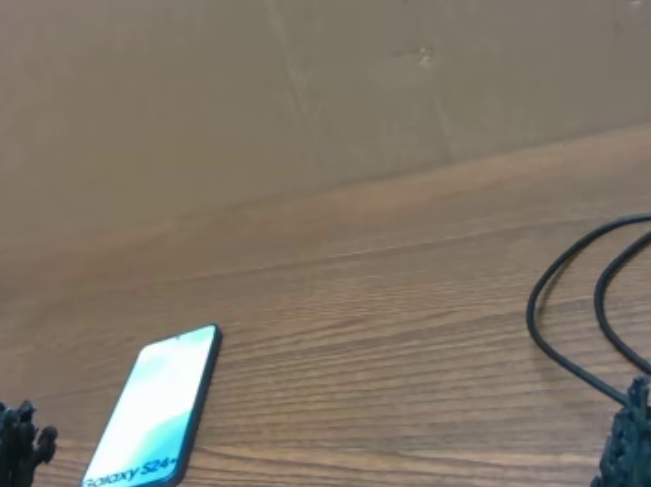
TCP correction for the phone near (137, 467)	Left by 120 mm, down by 236 mm
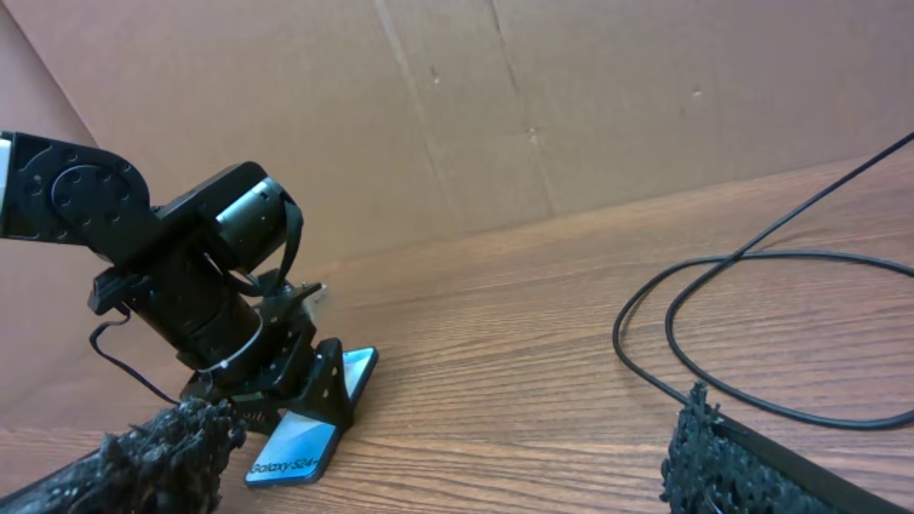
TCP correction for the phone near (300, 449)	Left by 129 mm, down by 237 mm
